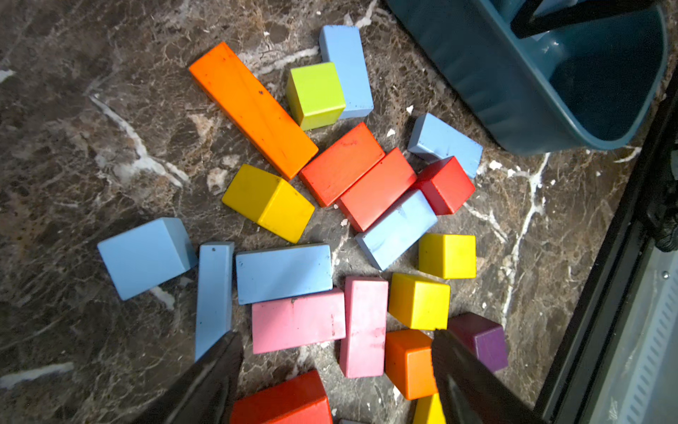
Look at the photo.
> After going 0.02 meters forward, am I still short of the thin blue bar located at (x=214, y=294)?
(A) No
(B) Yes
(B)
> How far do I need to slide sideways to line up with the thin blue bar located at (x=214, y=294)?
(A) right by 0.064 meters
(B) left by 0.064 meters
(B)
